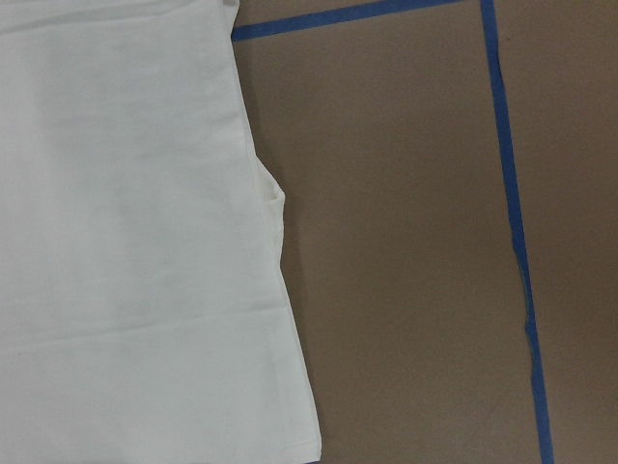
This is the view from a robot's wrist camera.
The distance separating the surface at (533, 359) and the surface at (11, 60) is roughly 0.45 m.
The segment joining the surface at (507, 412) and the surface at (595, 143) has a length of 0.22 m.
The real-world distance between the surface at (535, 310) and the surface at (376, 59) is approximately 0.23 m.
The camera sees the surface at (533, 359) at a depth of 0.34 m.
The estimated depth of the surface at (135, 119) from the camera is 0.33 m.
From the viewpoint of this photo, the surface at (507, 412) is 0.35 m away.
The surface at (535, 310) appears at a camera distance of 0.34 m.
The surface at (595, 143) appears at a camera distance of 0.33 m.
